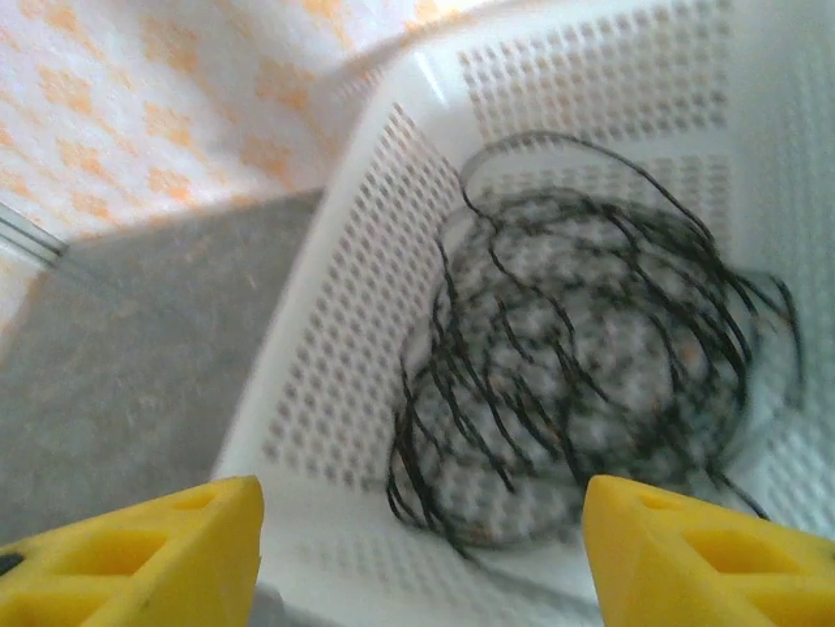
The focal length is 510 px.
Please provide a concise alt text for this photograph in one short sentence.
A tangled black coil lies inside a white perforated basket.
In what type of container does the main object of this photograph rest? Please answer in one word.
Basket
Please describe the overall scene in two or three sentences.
A white plastic basket with perforated sides holds a loose tangle of thin black strands resembling cable or wire. The basket stands on a grey surface, with a pale material bearing an orange floral pattern behind it. Two yellow gripper fingers are visible at the bottom of the view.
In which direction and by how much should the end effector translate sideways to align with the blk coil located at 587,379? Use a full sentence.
The left-right offset of the blk coil located at 587,379 with respect to the end effector is 3.6 inches right.
